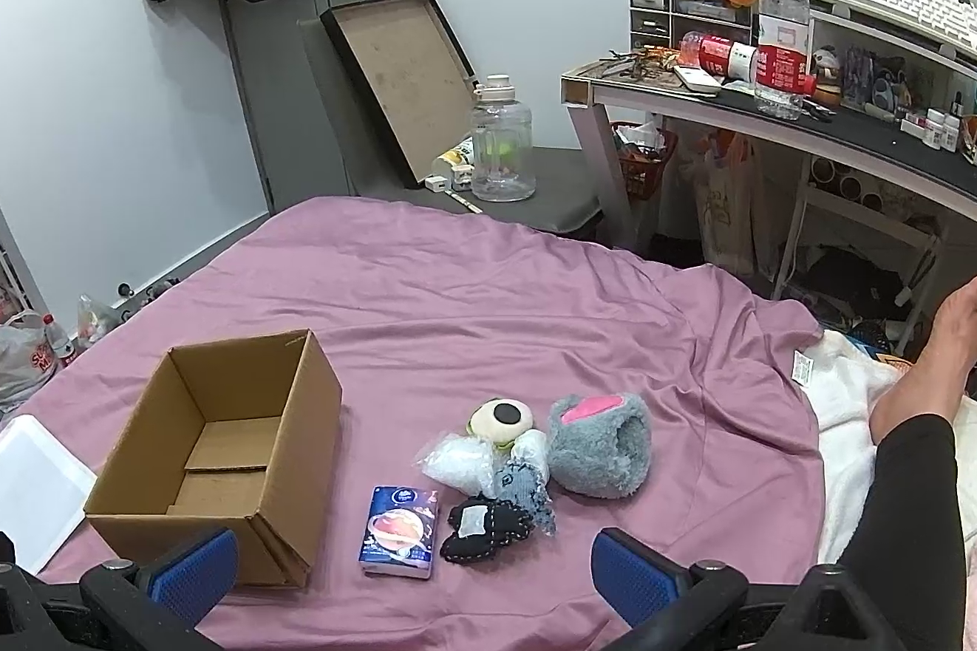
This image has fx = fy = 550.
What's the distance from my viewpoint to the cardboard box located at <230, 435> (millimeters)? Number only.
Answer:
508
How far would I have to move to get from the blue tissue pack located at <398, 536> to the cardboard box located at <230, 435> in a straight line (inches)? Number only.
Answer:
8
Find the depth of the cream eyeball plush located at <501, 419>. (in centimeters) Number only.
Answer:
45
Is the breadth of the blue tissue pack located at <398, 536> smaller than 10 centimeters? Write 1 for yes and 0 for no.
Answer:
1
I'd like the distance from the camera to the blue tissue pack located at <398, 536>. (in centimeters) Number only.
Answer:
39
